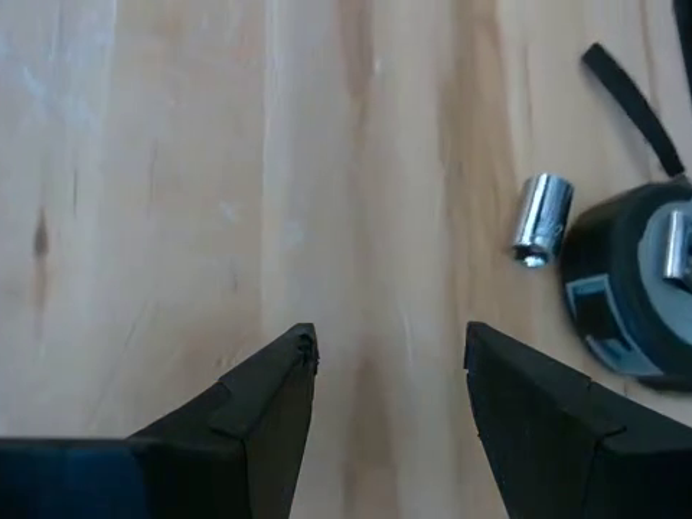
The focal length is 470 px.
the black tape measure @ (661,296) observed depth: 14 centimeters
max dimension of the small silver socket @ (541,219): 3 centimeters
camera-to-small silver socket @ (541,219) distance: 15 centimeters
